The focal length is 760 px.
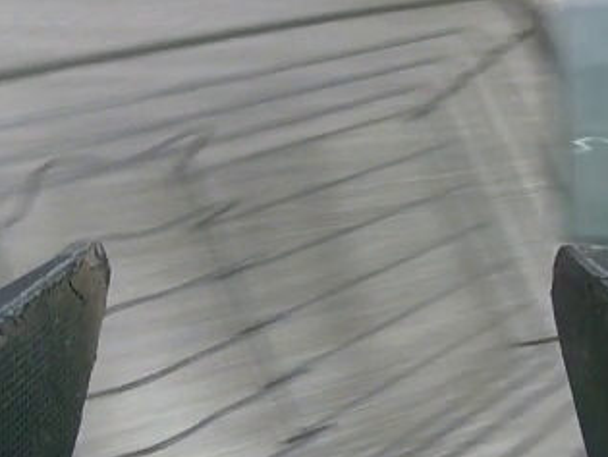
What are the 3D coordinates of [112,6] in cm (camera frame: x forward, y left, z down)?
(45.1, 11.4, -13.3)

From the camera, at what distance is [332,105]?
0.508 meters

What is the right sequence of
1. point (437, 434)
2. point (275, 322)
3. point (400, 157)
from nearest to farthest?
point (275, 322) < point (437, 434) < point (400, 157)

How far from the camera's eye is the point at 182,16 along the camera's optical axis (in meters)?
0.472

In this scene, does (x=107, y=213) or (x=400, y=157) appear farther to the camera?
(x=400, y=157)

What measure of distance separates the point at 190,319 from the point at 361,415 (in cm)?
11.7

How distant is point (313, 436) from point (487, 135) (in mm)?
268

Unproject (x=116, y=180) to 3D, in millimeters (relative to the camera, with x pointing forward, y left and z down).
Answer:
(422, 102, -27)

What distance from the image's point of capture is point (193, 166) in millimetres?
446

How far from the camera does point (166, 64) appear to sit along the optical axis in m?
0.457

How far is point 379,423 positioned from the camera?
1.486 ft

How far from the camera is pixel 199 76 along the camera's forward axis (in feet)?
1.527

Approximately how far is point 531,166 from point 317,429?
0.276 m

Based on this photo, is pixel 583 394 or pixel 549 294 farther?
pixel 549 294

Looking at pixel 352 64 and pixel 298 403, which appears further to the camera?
pixel 352 64

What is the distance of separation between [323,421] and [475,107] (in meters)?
0.271

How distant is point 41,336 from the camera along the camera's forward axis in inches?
4.75

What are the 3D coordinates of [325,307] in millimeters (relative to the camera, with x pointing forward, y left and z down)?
(459, -13, 47)

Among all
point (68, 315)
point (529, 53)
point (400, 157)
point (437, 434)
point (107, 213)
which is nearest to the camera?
point (68, 315)

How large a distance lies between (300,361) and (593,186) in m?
0.244

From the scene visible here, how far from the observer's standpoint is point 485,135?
1.864 feet

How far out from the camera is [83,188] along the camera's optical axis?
411 mm

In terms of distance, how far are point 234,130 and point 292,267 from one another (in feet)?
0.298
